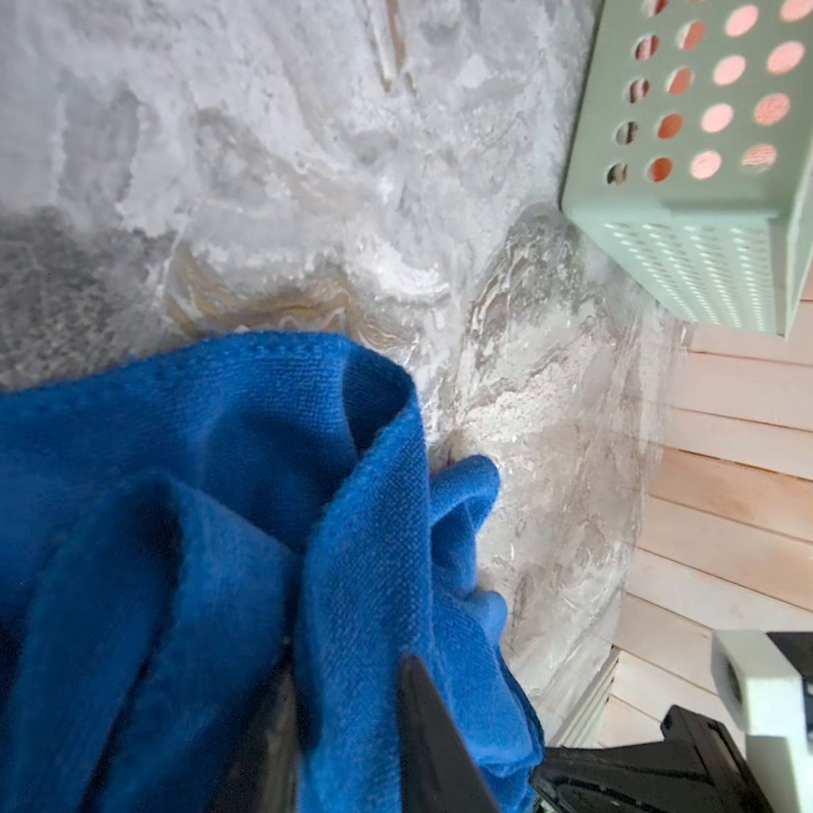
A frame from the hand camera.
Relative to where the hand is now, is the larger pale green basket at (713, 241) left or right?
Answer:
Right.
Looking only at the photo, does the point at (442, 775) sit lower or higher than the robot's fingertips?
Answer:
Lower.
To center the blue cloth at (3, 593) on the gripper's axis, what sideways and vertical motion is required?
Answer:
Left by 5.2 cm and up by 3.3 cm.
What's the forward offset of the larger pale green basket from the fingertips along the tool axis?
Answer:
14.4 cm.
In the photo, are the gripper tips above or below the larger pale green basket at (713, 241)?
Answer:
Below.
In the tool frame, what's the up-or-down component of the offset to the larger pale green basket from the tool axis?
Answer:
Up by 5.9 cm.
